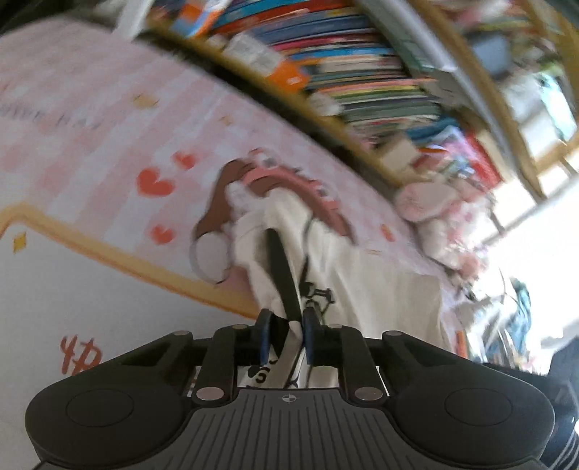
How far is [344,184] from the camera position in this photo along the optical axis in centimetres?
42.3

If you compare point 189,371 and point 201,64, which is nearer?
point 189,371

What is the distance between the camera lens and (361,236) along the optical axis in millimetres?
366

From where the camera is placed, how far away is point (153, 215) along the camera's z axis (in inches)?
7.32

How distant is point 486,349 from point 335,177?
0.539m

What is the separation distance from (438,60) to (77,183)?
1.579 ft

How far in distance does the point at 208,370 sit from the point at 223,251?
0.150 meters

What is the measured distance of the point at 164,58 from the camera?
0.993 ft

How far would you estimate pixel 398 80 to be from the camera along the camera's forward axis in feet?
1.349

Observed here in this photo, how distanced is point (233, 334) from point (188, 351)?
0.018 meters

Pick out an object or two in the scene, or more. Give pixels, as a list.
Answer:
- garment (365, 286)

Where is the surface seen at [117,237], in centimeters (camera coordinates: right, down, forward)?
(-11.9, -0.8, 15.9)

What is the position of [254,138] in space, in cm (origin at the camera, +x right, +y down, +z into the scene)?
(-4.6, -14.3, 32.8)

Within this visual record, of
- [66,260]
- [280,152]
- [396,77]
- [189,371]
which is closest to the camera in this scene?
[189,371]

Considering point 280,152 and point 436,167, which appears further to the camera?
point 436,167

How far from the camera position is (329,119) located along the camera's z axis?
440 millimetres

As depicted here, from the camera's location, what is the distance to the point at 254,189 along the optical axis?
0.276 metres

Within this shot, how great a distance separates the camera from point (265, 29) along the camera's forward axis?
353 mm
